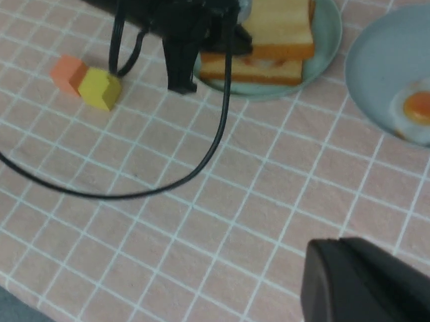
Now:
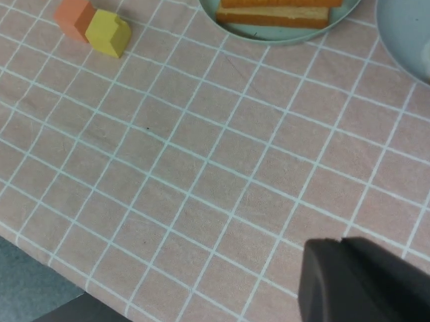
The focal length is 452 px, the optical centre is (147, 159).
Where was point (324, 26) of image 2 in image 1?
[298, 83]
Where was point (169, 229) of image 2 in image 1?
[155, 272]
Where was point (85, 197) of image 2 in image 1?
[75, 241]
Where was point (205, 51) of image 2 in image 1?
[190, 104]
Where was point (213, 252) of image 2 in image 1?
[197, 294]
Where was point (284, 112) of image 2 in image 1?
[263, 160]
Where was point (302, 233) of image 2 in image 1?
[282, 274]
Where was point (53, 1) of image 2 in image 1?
[49, 59]
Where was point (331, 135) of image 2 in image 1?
[307, 182]
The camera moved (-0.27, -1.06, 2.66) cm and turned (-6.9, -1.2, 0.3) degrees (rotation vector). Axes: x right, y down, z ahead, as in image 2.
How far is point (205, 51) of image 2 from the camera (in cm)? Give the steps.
Same point in image 1: (190, 104)
Lens distortion: small
Corrected for the turn = (190, 104) rotated by (6.9, 1.2, -0.3) degrees = (200, 47)
Disparity in x = 200 - 205 = -5 px, too small to triangulate
Depth by eye ≈ 51.5 cm
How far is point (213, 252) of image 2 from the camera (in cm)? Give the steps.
Same point in image 1: (197, 294)
Lens distortion: small
Corrected for the turn = (197, 294) rotated by (6.9, 1.2, -0.3) degrees = (206, 236)
Disparity in y = 236 - 252 = -16 px
Pixels from centre = 236 - 159 = 77 px
Depth = (focal length · move down - pixels from centre · move ahead) / disparity = (452 · (-1.06) - 77 · 2.66) / (-16) = (-479.12 - 204.82) / (-16) = -683.94 / (-16) = 42.7 cm
